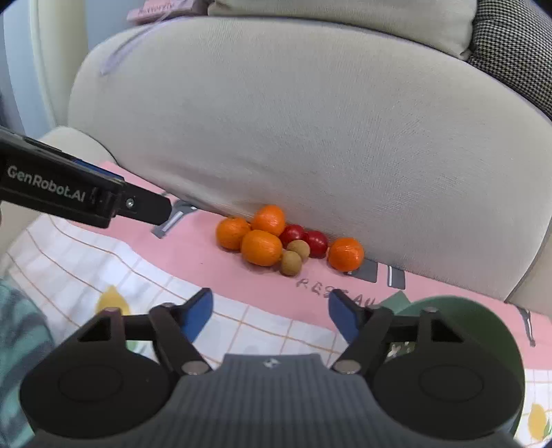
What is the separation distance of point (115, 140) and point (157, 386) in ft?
1.57

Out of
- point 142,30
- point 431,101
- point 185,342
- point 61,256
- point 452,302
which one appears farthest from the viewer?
point 142,30

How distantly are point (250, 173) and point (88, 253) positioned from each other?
235 mm

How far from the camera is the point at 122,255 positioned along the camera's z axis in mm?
265

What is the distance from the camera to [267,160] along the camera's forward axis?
311 mm

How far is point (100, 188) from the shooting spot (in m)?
0.09

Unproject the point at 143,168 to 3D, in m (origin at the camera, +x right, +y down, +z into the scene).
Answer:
(-0.223, -0.109, 0.387)

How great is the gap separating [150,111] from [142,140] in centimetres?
5.2

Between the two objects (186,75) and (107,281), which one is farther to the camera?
(186,75)

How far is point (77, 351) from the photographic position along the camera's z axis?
0.05 metres

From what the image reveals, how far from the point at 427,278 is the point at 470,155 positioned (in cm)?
17.0

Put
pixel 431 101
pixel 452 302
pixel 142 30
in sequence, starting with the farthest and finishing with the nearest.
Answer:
pixel 142 30 → pixel 431 101 → pixel 452 302

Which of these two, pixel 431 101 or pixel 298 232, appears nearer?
pixel 431 101

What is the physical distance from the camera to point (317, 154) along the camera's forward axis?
0.29m

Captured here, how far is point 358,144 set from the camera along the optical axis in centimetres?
26.9

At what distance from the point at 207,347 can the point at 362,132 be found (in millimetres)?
277

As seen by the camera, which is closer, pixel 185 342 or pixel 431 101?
pixel 185 342

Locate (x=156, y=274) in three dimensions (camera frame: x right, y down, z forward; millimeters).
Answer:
(-135, 47, 270)

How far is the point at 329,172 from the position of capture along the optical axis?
0.29m

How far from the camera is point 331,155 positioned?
11.16 inches

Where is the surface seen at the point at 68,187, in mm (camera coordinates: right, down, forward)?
(-84, -18, 79)

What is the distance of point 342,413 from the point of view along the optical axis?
0.04 meters

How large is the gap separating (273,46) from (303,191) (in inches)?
7.46
